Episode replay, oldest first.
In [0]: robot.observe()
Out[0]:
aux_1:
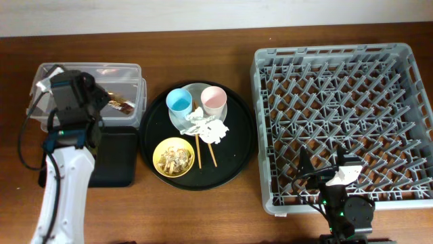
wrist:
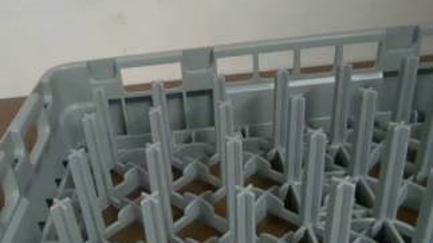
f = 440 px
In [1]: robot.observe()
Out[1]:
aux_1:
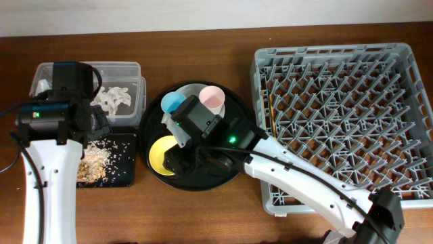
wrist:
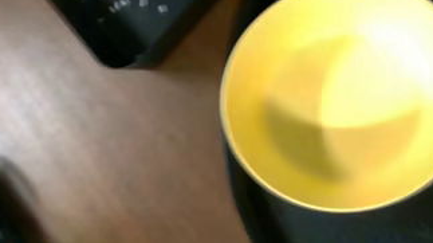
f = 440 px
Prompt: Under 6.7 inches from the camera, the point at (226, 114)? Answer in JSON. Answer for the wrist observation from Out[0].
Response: {"result": false}

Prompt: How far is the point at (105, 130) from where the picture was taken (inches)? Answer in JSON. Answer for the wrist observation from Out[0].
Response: {"result_in": 16.8}

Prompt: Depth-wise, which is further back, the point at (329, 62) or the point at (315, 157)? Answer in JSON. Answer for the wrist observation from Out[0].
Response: {"result": "point at (329, 62)"}

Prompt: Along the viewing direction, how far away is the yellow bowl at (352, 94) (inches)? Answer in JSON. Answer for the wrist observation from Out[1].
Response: {"result_in": 10.9}

